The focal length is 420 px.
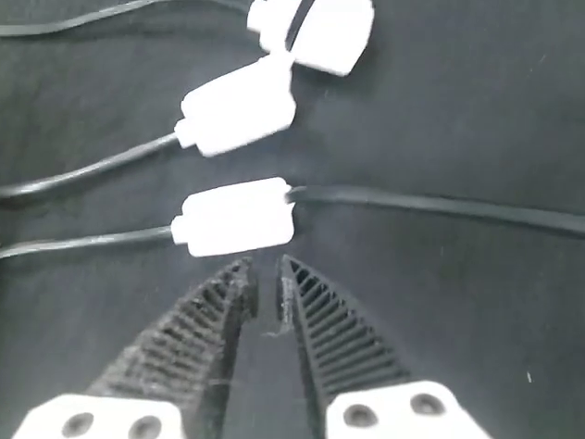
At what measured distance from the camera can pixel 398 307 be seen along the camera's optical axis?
21.2 centimetres

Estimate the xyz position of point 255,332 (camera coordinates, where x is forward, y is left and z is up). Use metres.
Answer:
(0.208, 0.018, -0.056)

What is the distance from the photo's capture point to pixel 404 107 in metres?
0.218

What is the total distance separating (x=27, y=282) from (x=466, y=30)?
25.6 cm

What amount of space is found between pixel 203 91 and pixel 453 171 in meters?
0.131

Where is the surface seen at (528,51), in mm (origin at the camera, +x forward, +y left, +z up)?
(222, -124, 88)

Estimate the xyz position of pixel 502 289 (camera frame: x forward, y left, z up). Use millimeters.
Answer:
(215, -105, -35)

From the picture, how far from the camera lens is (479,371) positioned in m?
0.212

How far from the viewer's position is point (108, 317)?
0.670 ft

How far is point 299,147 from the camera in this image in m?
0.214

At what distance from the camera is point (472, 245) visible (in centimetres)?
21.5

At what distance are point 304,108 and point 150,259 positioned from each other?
10.8 cm

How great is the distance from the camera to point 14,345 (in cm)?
20.1

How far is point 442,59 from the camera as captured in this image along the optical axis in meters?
0.220

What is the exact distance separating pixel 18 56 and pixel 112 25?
49mm

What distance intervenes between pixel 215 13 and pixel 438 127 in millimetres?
129

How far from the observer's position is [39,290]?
20.3cm

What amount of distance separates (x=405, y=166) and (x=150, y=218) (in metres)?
0.132

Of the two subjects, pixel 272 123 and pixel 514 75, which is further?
pixel 514 75

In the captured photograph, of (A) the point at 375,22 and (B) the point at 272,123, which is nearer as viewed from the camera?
(B) the point at 272,123
